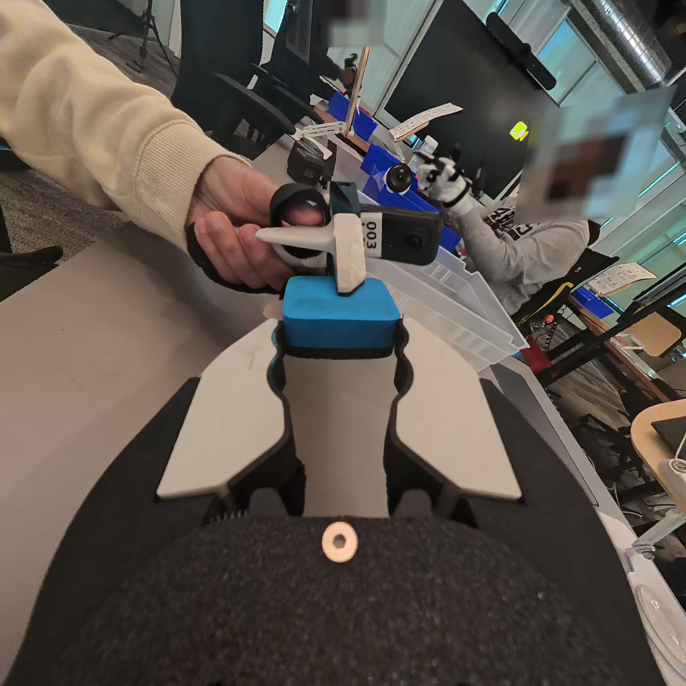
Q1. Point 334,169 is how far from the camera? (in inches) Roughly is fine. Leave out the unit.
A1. 40

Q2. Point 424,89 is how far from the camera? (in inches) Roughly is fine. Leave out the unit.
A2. 115

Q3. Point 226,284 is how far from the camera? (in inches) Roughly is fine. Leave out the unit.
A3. 9

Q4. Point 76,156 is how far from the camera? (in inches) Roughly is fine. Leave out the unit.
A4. 9

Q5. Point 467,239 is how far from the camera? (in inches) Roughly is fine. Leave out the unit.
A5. 39

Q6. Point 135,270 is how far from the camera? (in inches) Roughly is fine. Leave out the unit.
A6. 10

